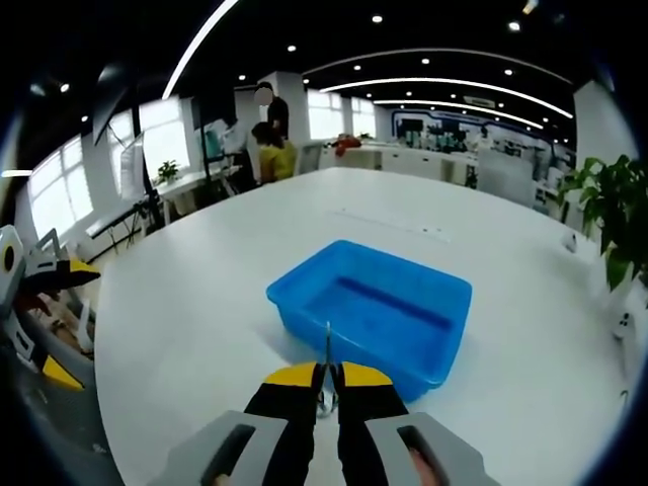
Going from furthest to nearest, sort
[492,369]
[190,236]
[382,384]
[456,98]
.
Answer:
[456,98] → [190,236] → [492,369] → [382,384]

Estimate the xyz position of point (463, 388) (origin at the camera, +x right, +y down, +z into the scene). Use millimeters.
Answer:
(120, 114, 135)

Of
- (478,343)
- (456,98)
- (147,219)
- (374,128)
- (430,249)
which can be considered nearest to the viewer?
(478,343)

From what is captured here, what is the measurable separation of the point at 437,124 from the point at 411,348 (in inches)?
213.57

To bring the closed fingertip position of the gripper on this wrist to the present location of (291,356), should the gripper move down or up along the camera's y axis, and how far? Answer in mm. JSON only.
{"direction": "down", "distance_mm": 31}

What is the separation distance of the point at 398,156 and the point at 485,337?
2578mm

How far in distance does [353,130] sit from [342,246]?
19.395 feet

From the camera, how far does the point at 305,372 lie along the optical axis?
0.287 ft

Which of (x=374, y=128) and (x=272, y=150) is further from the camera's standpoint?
(x=374, y=128)

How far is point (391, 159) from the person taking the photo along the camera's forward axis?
2.352 m

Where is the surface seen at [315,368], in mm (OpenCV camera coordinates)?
(-5, 52, 93)

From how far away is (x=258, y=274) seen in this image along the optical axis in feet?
0.984

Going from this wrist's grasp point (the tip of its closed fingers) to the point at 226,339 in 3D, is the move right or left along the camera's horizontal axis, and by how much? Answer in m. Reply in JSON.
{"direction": "left", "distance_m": 0.112}

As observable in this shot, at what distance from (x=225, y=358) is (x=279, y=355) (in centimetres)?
5.8

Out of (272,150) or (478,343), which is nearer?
(478,343)

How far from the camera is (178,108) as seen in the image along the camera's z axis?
2570 mm

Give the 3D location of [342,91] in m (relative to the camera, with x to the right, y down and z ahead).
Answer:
(0.419, -4.418, 4.378)

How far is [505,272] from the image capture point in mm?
259

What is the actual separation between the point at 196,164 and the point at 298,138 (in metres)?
2.085

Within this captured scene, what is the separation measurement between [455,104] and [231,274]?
18.833 feet

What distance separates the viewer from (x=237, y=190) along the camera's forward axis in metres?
2.129

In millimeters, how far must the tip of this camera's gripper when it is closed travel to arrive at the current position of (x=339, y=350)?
38

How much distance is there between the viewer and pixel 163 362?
0.165 metres

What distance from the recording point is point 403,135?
14.442ft

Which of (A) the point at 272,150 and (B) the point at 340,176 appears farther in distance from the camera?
(A) the point at 272,150

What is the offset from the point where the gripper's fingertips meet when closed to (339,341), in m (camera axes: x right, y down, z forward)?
(0.006, 0.000, 0.026)

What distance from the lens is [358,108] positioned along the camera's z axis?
475.9 centimetres
